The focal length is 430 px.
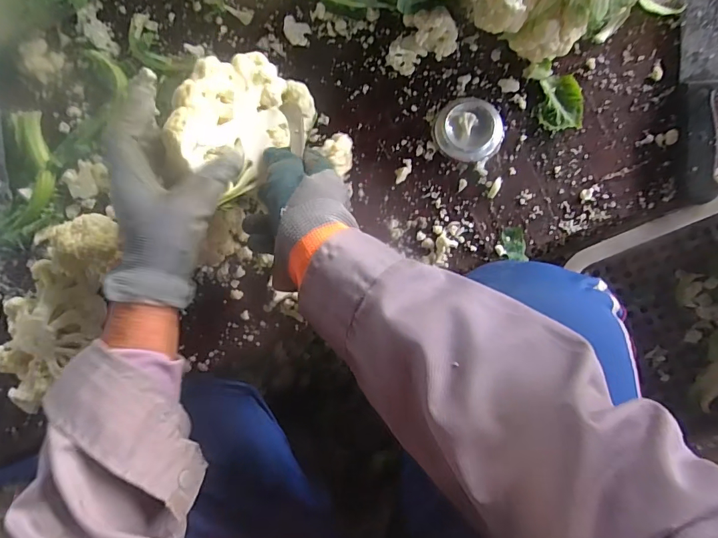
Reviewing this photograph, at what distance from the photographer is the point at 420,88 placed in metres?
0.440

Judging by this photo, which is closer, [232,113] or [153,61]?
[232,113]

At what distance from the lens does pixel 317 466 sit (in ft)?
2.524

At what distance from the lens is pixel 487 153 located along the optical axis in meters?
0.421

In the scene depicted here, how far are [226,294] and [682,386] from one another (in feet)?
2.264

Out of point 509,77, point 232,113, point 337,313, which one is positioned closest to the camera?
point 337,313

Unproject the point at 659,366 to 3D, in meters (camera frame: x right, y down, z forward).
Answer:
(0.470, 0.152, 0.672)

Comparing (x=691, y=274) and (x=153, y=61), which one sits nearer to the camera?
(x=153, y=61)

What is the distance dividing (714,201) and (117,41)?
642 millimetres

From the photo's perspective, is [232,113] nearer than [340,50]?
Yes

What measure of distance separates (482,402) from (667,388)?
0.595 m

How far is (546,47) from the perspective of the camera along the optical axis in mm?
382

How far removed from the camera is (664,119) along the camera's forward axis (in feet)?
1.340

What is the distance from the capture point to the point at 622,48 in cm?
41.9

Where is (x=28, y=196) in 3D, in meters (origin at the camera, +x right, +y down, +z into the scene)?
(-0.374, -0.082, 0.487)

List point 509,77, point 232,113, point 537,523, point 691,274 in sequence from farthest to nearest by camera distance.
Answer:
point 691,274
point 509,77
point 232,113
point 537,523

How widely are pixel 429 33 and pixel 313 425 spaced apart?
63.6 centimetres

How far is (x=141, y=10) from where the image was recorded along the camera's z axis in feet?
1.597

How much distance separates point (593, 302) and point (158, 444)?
0.328 metres

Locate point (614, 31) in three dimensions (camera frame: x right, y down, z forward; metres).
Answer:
(0.247, -0.230, 0.415)

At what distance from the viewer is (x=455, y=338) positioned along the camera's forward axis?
26.0 centimetres

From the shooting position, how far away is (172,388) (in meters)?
0.331

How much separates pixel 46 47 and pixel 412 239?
1.555 feet
